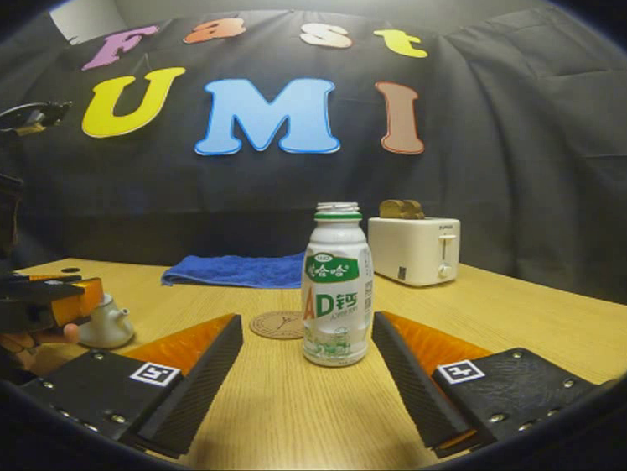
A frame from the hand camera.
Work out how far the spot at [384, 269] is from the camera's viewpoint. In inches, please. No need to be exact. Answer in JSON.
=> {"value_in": 21}
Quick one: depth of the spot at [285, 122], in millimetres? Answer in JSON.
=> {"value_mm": 659}
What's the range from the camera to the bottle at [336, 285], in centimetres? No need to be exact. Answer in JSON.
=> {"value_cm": 22}
